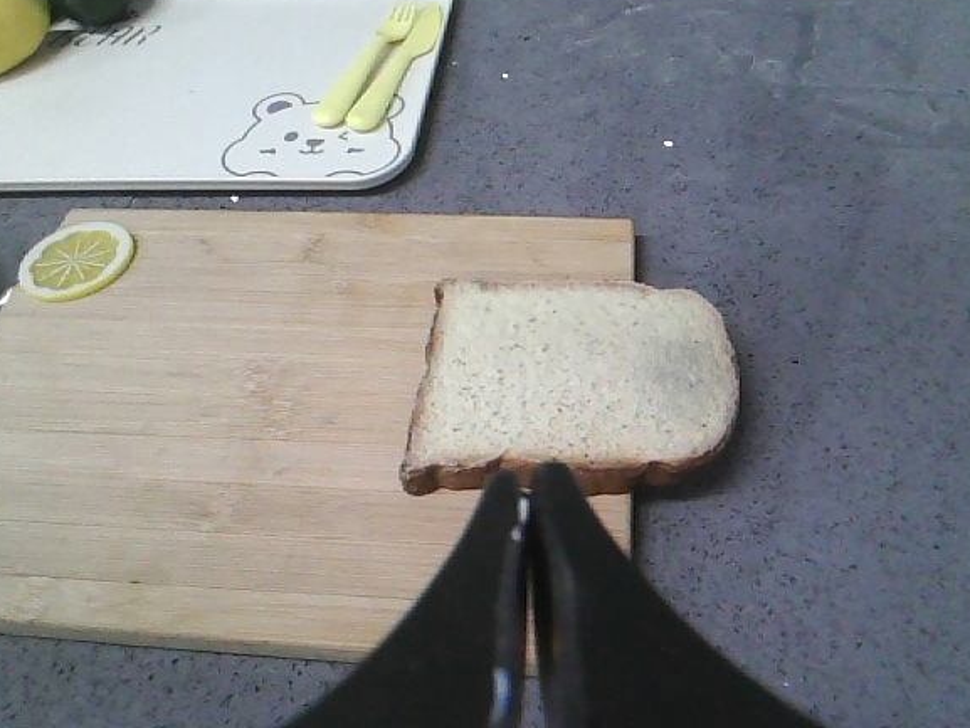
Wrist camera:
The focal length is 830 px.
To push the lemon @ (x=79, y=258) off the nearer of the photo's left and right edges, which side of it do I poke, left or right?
Right
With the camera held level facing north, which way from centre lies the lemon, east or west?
West
